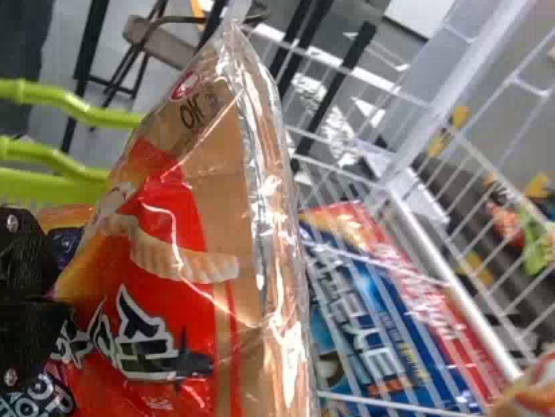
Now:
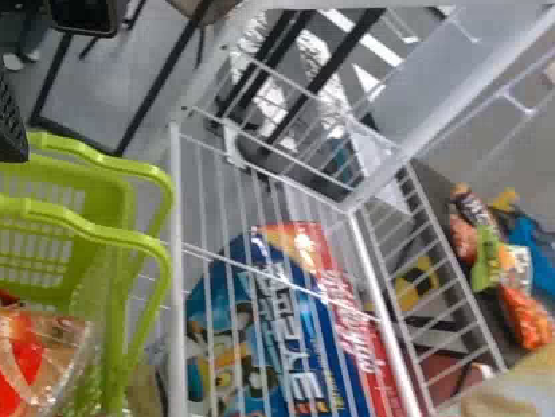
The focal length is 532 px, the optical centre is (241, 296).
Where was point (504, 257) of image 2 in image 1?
[554, 234]
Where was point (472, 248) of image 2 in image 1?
[517, 232]
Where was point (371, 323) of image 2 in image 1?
[440, 288]
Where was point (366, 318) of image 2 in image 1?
[433, 283]
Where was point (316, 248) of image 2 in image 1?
[363, 224]
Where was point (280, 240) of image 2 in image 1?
[325, 220]
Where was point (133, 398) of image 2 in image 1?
out of view
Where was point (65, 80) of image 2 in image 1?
[79, 152]
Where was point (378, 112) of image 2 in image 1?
[386, 131]
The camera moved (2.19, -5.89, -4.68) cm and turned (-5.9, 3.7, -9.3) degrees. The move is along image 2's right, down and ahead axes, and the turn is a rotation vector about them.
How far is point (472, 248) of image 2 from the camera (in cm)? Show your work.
Same point in image 1: (517, 232)
Lens distortion: small
Without the rotation = (517, 232) rotated by (5.9, -3.7, 9.3) degrees = (489, 221)
Parallax in y = 221 − 248 = -27 px
Pixels from centre = 221 − 296 = -75 px
Depth = (focal length × move down − pixels from centre × move ahead) ÷ parallax = (532 × (-5.89) − (-75) × (-4.68)) ÷ (-27) = (-3133.48 − 351) ÷ (-27) = -3484.48 ÷ (-27) = 129.1 cm
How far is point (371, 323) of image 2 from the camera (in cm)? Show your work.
Same point in image 1: (440, 288)
Lens distortion: small
Without the rotation = (440, 288) rotated by (5.9, -3.7, 9.3) degrees = (406, 263)
Parallax in y = 263 − 323 = -60 px
Pixels from centre = 263 − 296 = -33 px
Depth = (focal length × move down − pixels from centre × move ahead) ÷ parallax = (532 × (-5.89) − (-33) × (-4.68)) ÷ (-60) = (-3133.48 − 154.44) ÷ (-60) = -3287.92 ÷ (-60) = 54.8 cm
